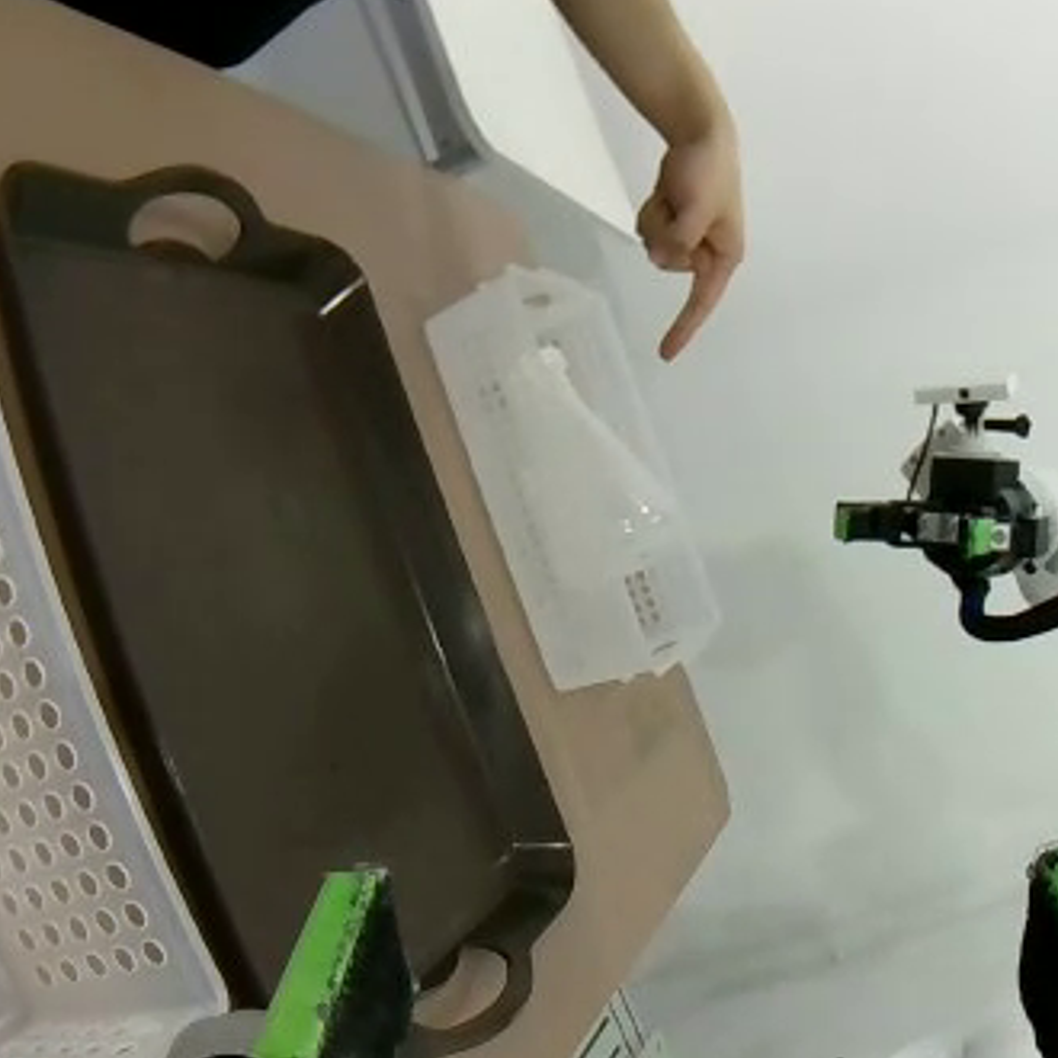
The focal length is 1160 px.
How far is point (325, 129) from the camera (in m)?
0.715
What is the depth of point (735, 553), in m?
1.665
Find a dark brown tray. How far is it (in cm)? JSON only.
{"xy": [309, 694], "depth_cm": 49.7}
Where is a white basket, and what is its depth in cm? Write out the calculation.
Pixel: (623, 623)
Edges: (500, 277), (644, 671)
Size in the image = sqrt((644 - 500)^2 + (671 - 277)^2) = 419 px
True size ≈ 27.2 cm
Distance from the camera = focal length * true size / size in the image = 1160 * 27.2 / 419 = 75.3 cm
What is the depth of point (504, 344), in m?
0.726
